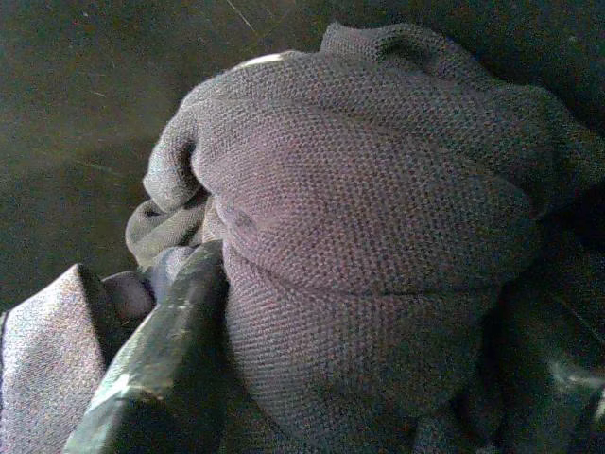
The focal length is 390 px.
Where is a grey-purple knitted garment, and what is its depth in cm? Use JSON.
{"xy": [383, 179], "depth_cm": 5.6}
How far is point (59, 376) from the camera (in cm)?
8.9
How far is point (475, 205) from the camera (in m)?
0.057
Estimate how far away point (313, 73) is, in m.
0.066
